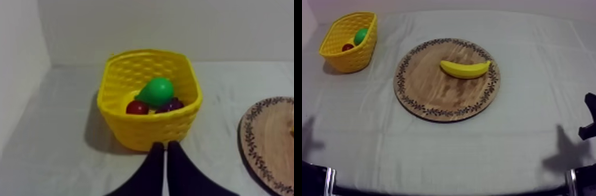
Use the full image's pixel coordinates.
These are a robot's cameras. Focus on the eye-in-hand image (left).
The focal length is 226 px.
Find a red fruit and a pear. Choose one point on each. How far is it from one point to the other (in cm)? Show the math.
Red fruit: at (137, 107), depth ≈ 46.7 cm
Pear: at (155, 90), depth ≈ 48.5 cm
Offset across the image ≈ 5.1 cm
Depth offset = 48.5 - 46.7 = 1.8 cm
Total distance = √(offset across the image² + depth offset²) = √(5.1² + 1.8²) = 5.4 cm
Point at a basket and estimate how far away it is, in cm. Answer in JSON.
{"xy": [150, 128], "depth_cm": 35.7}
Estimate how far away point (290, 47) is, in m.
0.68
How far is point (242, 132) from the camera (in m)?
0.44
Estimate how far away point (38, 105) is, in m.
0.53
